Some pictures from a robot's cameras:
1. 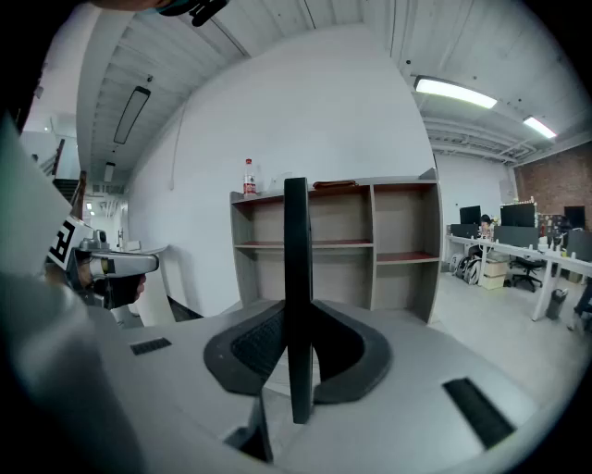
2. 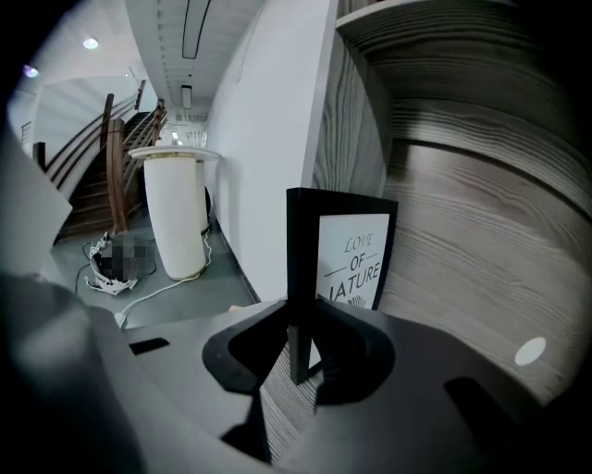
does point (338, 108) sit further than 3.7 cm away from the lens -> yep
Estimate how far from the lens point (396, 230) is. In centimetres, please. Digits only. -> 16.2
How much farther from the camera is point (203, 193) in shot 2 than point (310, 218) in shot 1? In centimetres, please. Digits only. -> 59.1
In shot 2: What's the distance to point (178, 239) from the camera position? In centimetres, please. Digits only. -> 64.7
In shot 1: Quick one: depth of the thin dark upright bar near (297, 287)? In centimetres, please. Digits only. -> 9.6
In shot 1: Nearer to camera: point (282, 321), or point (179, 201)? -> point (282, 321)
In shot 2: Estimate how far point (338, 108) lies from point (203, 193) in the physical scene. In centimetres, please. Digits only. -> 157.7
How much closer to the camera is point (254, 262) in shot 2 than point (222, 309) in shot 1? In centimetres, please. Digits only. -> 31.8
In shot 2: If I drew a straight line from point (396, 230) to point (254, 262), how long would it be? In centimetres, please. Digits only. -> 56.1
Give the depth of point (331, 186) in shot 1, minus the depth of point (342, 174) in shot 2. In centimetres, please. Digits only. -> 37.2
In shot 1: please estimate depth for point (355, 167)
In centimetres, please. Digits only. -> 56.8
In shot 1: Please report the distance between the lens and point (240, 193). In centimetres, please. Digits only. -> 69.8
